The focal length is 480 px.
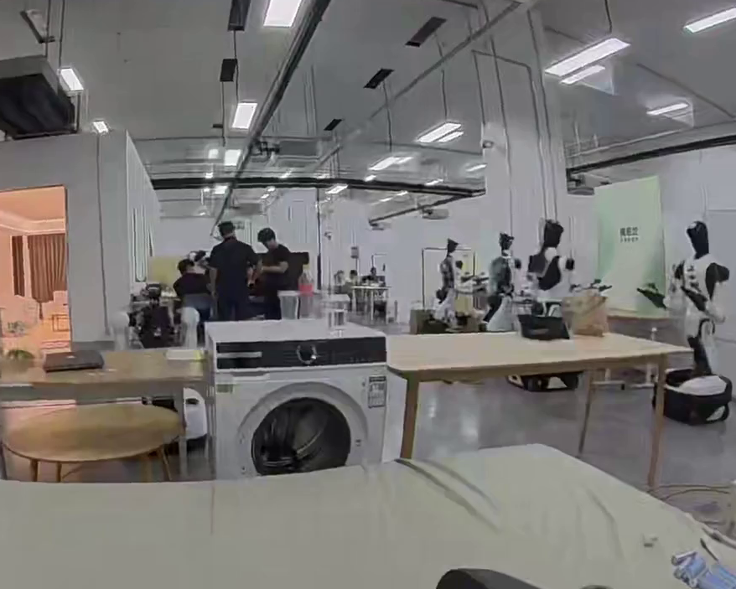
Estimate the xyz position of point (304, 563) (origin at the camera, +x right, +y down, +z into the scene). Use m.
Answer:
(-0.082, 0.445, 0.711)

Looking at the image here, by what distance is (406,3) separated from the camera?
6540mm

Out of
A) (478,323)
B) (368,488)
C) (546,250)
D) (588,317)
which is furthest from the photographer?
(478,323)

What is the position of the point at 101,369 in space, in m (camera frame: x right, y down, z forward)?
(-0.917, 0.253, 1.456)

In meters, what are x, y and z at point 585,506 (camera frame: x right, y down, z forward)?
(0.512, 0.432, 0.949)

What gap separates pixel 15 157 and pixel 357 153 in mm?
5806

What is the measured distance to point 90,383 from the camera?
1.298 metres

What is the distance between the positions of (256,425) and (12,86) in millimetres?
4948

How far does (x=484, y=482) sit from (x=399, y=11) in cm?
747.3

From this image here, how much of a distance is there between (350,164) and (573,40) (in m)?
4.601

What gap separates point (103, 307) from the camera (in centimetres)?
555.4

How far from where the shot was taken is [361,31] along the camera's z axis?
7.400 metres

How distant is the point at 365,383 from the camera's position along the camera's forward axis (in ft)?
5.222

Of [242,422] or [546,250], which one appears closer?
[242,422]

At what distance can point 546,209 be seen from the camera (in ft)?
22.216

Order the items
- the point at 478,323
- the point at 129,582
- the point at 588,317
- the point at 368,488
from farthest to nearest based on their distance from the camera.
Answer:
the point at 478,323
the point at 588,317
the point at 368,488
the point at 129,582

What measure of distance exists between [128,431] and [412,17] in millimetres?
7511

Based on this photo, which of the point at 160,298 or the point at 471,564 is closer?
the point at 471,564

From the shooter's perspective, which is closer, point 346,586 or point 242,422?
point 346,586

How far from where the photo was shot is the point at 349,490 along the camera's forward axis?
101.6 centimetres

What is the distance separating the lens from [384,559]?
0.739 metres

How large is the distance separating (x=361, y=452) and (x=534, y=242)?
581.6cm

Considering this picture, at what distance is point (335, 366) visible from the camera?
5.066 ft
